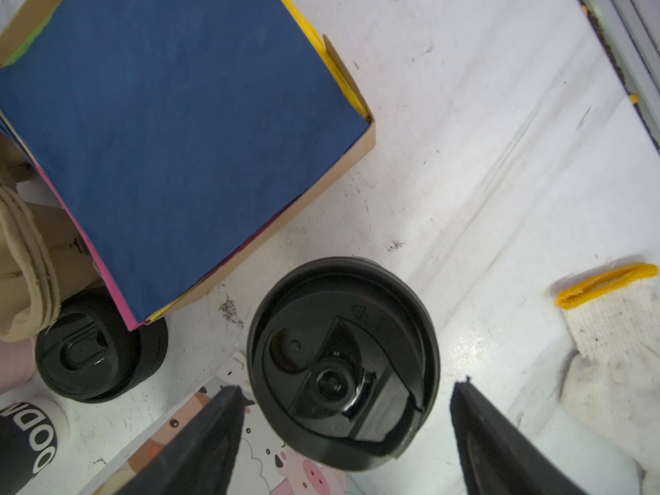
Tell me if pixel (556, 342) is farther away than pixel (288, 109). yes
What's the camera depth reading for pixel (598, 306)? 19.6 cm
Does the camera see pixel (433, 463) at a greater distance than pixel (601, 98)? yes
What's the camera depth reading for pixel (224, 273)? 22.8 cm
